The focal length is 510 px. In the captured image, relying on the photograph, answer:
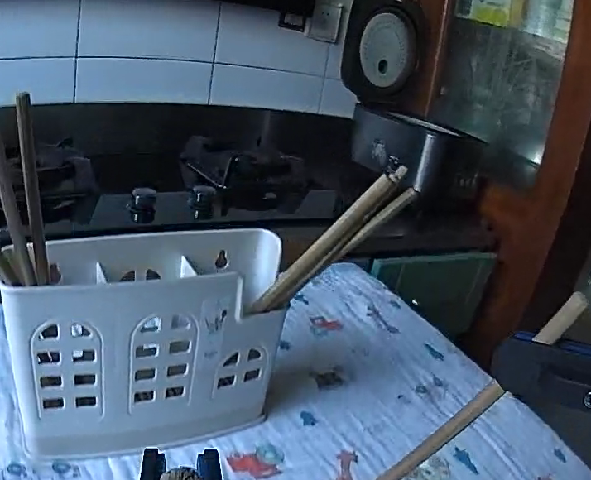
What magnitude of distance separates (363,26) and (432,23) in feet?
0.91

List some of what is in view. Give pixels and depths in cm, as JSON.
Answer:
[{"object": "white caddy", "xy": [145, 357], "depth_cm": 30.9}]

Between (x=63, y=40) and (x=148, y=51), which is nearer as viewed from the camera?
(x=63, y=40)

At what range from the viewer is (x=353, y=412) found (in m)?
0.44

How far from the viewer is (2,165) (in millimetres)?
208

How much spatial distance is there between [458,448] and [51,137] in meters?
1.01

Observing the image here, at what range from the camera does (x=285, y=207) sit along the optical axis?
967 mm

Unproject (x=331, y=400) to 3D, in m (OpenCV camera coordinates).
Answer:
(0.035, 0.143, 0.445)

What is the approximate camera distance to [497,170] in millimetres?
1220

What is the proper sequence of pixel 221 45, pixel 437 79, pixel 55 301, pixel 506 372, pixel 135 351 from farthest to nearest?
pixel 437 79, pixel 221 45, pixel 135 351, pixel 55 301, pixel 506 372

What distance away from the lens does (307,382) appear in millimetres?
462

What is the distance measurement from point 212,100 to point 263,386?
3.246 ft

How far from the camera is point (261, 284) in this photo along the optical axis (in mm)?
391

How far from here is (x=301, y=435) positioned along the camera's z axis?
39.3cm

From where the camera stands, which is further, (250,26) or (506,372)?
(250,26)

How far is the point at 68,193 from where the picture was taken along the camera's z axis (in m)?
0.81

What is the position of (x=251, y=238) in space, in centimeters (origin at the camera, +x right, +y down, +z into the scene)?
(-3.3, -0.1, 38.8)

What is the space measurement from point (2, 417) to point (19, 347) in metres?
0.11
